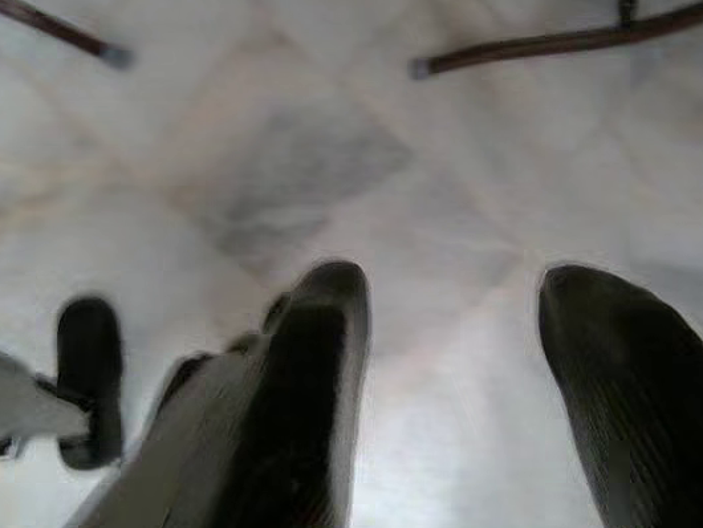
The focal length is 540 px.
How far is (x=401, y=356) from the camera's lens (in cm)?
66.3

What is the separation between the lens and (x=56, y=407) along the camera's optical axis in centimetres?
49.7

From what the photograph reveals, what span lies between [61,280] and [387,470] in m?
0.467

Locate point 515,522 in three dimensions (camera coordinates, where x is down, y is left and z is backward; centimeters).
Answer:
(31.5, -20.1, -65.4)

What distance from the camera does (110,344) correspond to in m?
0.669

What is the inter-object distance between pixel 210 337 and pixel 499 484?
399 millimetres

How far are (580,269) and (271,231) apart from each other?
1.964 feet

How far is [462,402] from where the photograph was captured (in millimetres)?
659

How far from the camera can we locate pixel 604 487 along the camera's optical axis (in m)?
0.076

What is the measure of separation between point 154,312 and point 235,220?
0.496 feet

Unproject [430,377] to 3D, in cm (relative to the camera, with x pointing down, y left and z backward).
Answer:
(14.0, -9.8, -66.1)

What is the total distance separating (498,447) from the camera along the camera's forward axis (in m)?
0.657

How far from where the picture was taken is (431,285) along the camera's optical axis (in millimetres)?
664

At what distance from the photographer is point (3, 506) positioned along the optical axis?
68.1cm

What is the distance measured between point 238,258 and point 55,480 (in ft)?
1.151

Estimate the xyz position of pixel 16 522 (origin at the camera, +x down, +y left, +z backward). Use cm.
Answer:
(31.3, 40.6, -68.0)

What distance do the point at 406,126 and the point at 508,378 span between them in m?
0.340

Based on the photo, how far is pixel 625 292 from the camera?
0.260 ft
